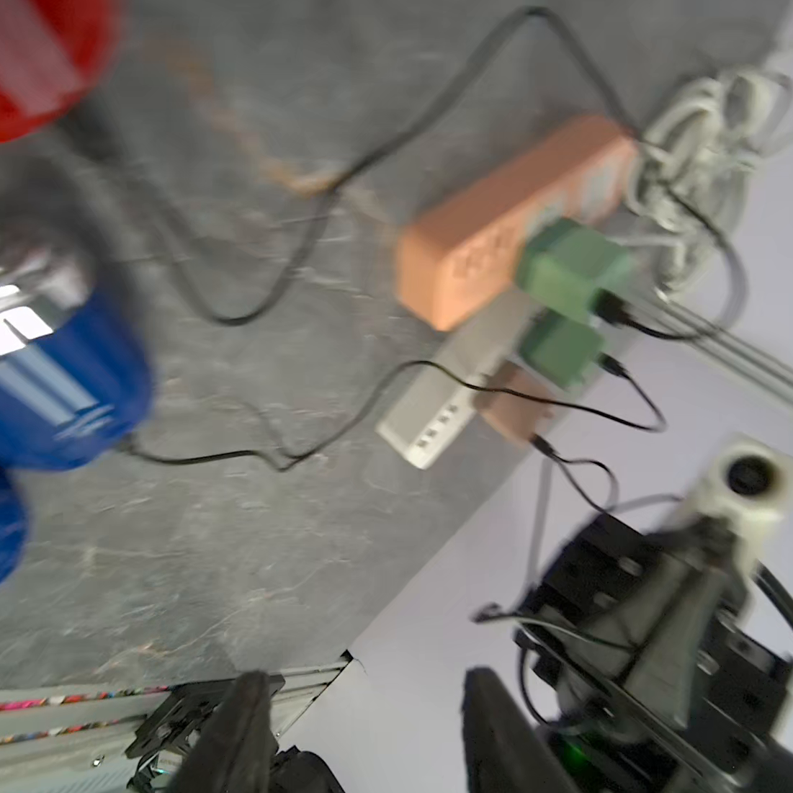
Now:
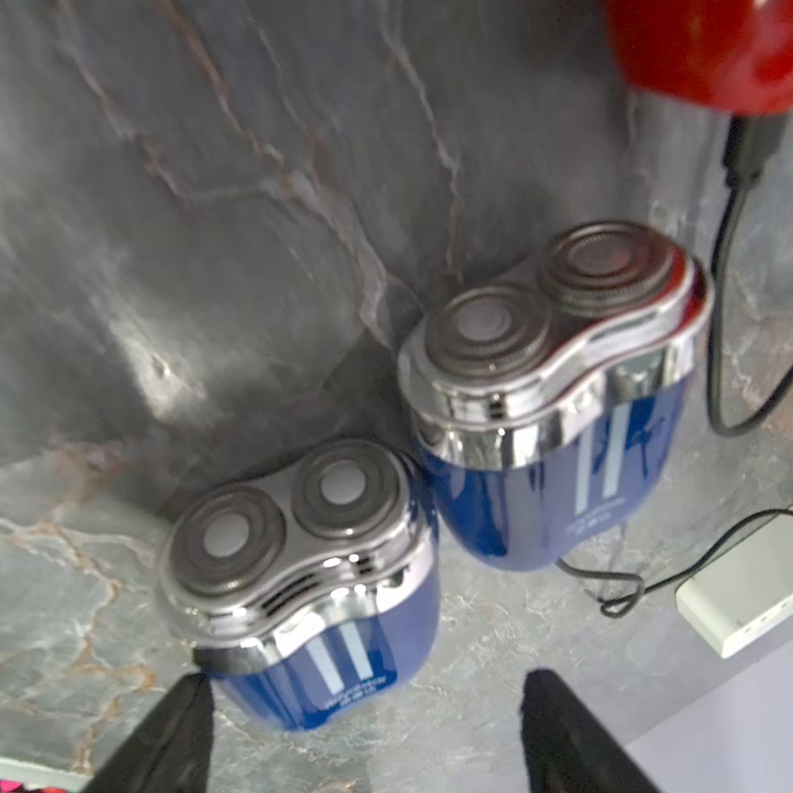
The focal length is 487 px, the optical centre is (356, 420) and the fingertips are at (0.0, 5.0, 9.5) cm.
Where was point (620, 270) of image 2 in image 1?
[2, 246]
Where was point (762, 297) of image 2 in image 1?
[267, 211]
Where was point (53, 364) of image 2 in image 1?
out of view
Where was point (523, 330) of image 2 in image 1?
out of view
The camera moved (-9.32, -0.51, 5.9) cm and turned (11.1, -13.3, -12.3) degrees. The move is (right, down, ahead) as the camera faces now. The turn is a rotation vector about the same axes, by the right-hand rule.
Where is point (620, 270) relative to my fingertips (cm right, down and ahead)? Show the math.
Same point in image 1: (2, 246)
Lens distortion: small
Without the rotation = (2, 246) rotated by (-11.1, 13.3, 12.3) degrees = (192, 312)
Shift in x = 192 - 620 = -428 px
Pixels from centre = 192 - 356 = -164 px
Depth = (focal length × move right - pixels from centre × move ahead) / shift = (487 × (-9.32) - (-164) × 5.9) / (-428) = (-4538.84 - (-967.6)) / (-428) = -3571.24 / (-428) = 8.3 cm
Right of the camera ≈ 4.5 cm
Down from the camera ≈ -2.4 cm
Offset = (right, down, depth) - fingertips = (4.5, -2.4, 8.3) - (0.0, 5.0, 9.5) = (4.5, -7.4, -1.2) cm
If I closed now, would that point be between the fingertips? no
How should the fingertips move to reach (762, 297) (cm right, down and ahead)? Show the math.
Same point in image 1: (267, 211)
Lens distortion: small
Without the rotation = (267, 211) rotated by (-11.1, 13.3, 12.3) degrees = (416, 315)
Shift in x = 416 - 762 = -346 px
Pixels from centre = 416 - 356 = 60 px
Depth = (focal length × move right - pixels from centre × move ahead) / shift = (487 × (-9.32) - 60 × 5.9) / (-346) = (-4538.84 - 354) / (-346) = -4892.84 / (-346) = 14.1 cm
Right of the camera ≈ 11.8 cm
Down from the camera ≈ -3.3 cm
Offset = (right, down, depth) - fingertips = (11.8, -3.3, 14.1) - (0.0, 5.0, 9.5) = (11.8, -8.3, 4.6) cm
If I closed now, would that point be between the fingertips? no
